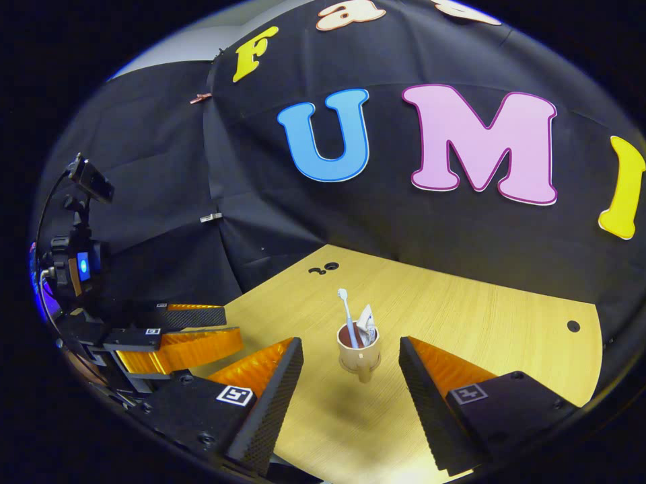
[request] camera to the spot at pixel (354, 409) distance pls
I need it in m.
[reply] about 0.260 m
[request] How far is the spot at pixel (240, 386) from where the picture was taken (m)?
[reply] about 0.076 m
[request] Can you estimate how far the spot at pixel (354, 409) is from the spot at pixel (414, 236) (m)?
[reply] about 0.545 m
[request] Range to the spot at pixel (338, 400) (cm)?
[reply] about 28.4 cm
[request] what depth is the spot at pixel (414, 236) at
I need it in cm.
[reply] about 61.5 cm
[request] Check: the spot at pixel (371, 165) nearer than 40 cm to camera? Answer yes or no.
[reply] no
